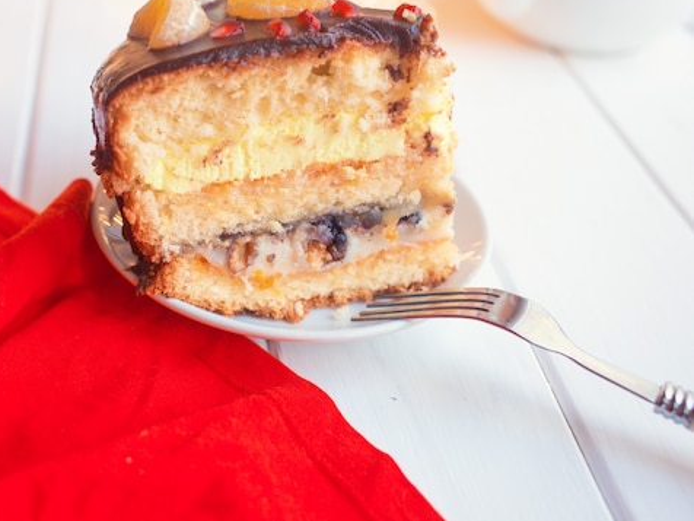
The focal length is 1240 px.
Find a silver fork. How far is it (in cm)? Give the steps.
Pixel: (532, 333)
Opposite edges: (378, 298), (693, 400)
Size in the image = √((693 − 378)² + (400 − 298)²) = 331 px
True size ≈ 11.6 cm
Depth = focal length × true size / size in the image = 1240 × 11.6 / 331 = 43.5 cm
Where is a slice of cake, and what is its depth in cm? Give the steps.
Pixel: (279, 148)
Opposite edges: (95, 101), (454, 194)
Size in the image = √((454 − 95)² + (194 − 101)²) = 371 px
True size ≈ 13.6 cm
Depth = focal length × true size / size in the image = 1240 × 13.6 / 371 = 45.5 cm
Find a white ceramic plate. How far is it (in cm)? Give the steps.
Pixel: (317, 318)
Opposite edges: (110, 260), (471, 278)
Size in the image = √((471 − 110)² + (278 − 260)²) = 361 px
True size ≈ 13.7 cm
Depth = focal length × true size / size in the image = 1240 × 13.7 / 361 = 47.1 cm
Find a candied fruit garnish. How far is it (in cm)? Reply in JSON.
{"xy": [274, 0], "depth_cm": 44.6}
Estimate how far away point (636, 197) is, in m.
0.545
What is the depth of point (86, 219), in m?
0.487
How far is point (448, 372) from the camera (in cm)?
44.7
